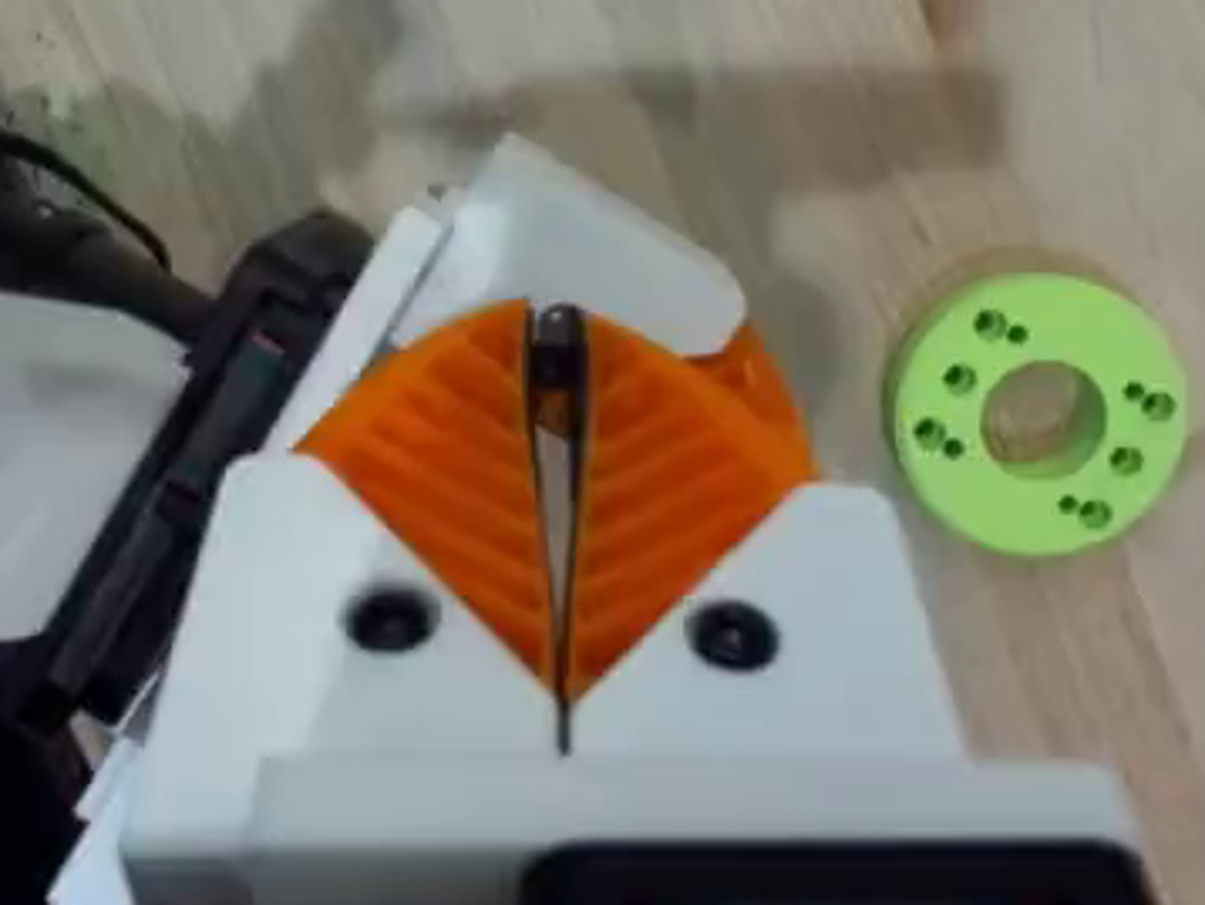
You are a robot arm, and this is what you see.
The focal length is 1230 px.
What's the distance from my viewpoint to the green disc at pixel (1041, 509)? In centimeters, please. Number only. 39.0
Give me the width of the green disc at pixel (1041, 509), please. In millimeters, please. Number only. 92
